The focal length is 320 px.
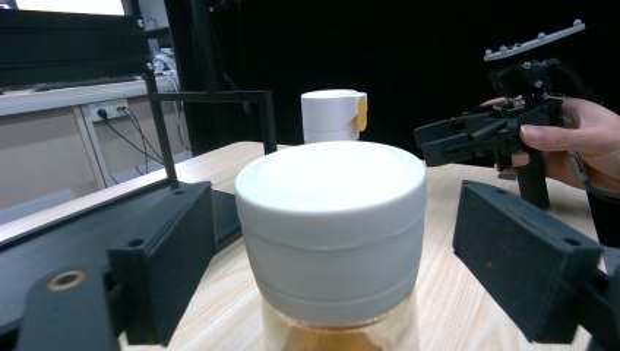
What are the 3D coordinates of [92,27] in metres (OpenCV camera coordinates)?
(-0.187, -0.128, 0.271)

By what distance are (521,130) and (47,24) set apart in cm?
44.5

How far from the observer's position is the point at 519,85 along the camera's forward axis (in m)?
0.355

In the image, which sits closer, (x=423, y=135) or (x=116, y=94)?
(x=423, y=135)

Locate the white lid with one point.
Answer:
[332, 212]

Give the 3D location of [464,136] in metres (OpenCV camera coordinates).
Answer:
(0.179, -0.045, 0.366)

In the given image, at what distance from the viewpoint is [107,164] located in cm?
133.0

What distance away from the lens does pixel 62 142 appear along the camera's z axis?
1.185m

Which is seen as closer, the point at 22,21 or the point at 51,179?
the point at 22,21

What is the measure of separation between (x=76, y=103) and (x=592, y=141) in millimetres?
1472

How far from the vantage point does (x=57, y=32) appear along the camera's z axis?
252 millimetres

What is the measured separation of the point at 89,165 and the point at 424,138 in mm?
1342

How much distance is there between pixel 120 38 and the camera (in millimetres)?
289

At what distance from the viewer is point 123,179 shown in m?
1.391

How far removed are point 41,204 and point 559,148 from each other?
1.514 m

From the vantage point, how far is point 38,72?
246 millimetres

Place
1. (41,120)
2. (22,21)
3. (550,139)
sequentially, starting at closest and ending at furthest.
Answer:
(22,21)
(550,139)
(41,120)

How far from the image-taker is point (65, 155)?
3.936 feet
